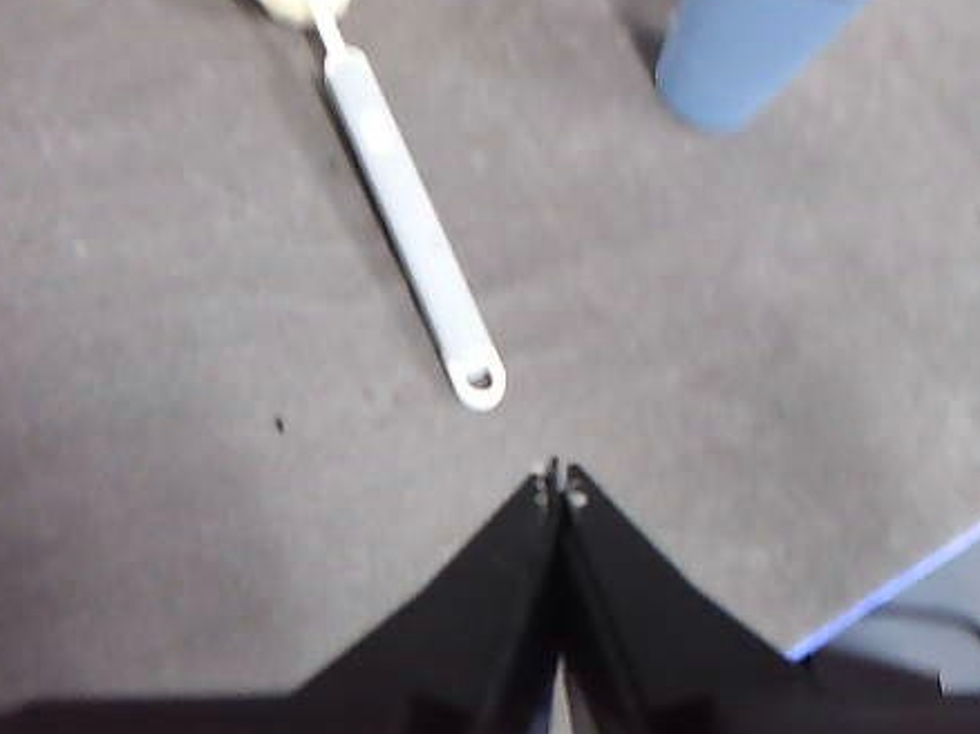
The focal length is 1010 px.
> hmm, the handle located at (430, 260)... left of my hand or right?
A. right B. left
B. left
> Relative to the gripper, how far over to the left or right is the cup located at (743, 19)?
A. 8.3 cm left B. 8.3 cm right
B. 8.3 cm right
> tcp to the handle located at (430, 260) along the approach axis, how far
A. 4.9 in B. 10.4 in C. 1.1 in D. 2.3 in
B. 10.4 in
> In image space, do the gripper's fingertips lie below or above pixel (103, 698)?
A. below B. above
B. above
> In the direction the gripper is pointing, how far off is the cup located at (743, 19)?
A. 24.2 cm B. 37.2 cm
B. 37.2 cm
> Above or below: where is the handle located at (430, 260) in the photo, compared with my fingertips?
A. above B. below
A. above
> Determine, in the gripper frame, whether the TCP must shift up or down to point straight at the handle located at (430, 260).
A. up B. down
B. down
